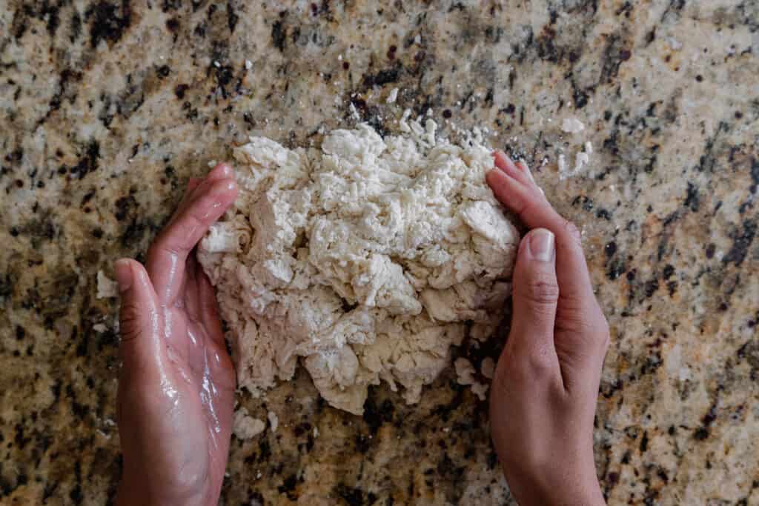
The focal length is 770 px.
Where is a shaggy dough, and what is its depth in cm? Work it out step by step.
Location: (359, 261)
Edges: (221, 302), (503, 215)
Size in the image = √((503 − 221)² + (302 − 215)²) = 295 px
Real size ≈ 14.5 cm
Distance from the camera = focal length × real size ÷ size in the image = 770 × 14.5 ÷ 295 = 37.8 cm
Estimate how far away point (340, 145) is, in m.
0.384
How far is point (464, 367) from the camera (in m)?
0.398
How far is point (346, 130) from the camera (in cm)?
39.1
